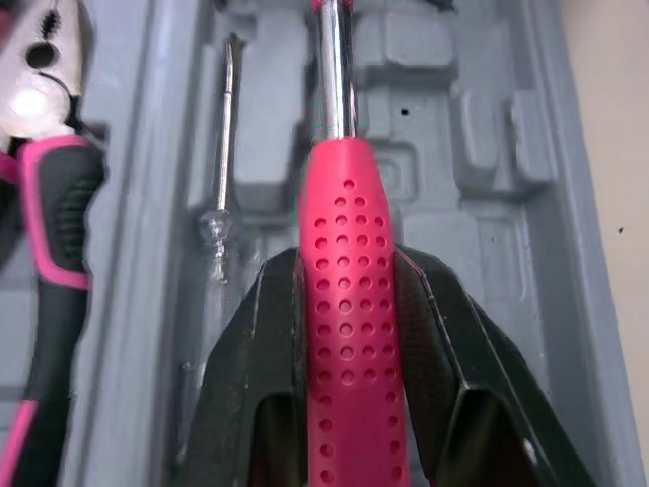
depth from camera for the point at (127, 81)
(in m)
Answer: 0.111 m.
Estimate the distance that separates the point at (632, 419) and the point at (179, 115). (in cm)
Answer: 14.2 cm.
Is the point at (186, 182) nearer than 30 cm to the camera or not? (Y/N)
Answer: Y.
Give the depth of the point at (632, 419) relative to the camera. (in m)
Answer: 0.098 m.
